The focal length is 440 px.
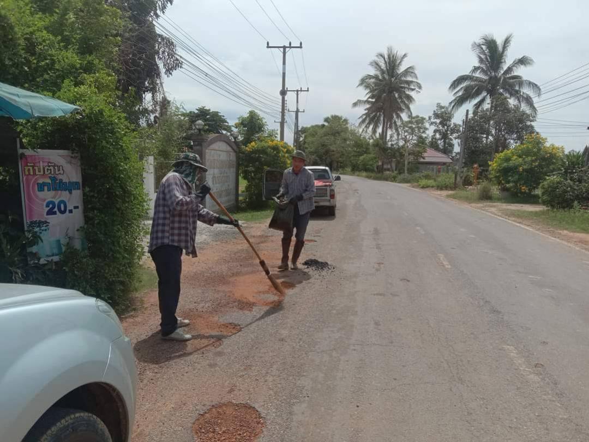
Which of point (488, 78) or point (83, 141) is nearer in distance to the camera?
point (83, 141)

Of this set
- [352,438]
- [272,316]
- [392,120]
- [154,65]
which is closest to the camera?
[352,438]

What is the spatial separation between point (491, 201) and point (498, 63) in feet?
61.9

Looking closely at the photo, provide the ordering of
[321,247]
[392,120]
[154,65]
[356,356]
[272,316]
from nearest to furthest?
1. [356,356]
2. [272,316]
3. [321,247]
4. [154,65]
5. [392,120]

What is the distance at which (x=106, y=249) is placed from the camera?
4.79 meters

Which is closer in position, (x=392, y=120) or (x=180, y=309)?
(x=180, y=309)

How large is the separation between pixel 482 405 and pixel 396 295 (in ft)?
8.93

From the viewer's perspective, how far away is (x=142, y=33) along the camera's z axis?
14.7m

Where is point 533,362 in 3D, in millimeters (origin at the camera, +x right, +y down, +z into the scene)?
(2156, 1279, 3971)

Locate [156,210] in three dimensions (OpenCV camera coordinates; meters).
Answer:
(-1.32, -0.10, 4.20)

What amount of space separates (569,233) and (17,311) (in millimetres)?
14339

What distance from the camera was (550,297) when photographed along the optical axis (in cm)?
609

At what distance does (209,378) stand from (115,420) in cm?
138

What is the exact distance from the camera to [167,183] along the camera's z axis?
414 centimetres

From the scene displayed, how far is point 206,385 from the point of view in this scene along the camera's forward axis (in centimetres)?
347

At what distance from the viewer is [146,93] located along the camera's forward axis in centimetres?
1566

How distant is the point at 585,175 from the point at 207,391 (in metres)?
19.3

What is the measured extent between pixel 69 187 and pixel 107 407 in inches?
118

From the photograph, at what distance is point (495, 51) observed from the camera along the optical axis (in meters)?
36.0

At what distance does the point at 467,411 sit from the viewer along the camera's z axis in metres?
3.16

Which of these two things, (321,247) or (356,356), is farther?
(321,247)

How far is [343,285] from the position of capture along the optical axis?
6.40 metres

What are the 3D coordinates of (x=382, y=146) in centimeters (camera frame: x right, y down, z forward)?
(965, -821, 4844)
